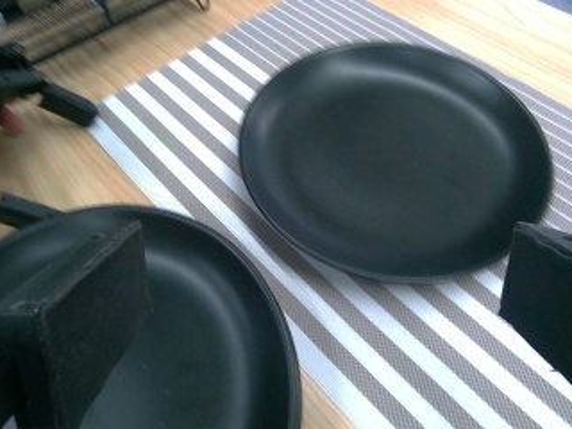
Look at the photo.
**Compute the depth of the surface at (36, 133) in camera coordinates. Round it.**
13 inches

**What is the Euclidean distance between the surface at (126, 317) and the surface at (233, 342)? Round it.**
5 inches

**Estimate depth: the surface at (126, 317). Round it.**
3 inches

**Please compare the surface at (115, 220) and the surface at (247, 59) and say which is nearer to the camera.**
the surface at (115, 220)

